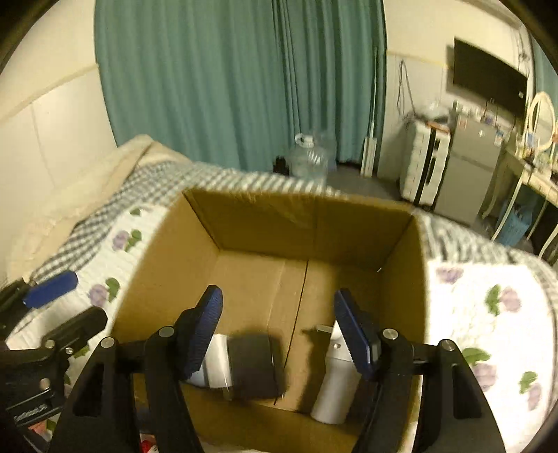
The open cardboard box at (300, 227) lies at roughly 8.0 inches from the camera.
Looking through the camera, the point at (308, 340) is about 7.8 inches away.
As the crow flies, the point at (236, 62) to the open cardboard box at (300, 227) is 59.1 inches.
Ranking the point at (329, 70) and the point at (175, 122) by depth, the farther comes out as the point at (329, 70).
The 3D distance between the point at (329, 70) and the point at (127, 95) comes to 62.7 inches.
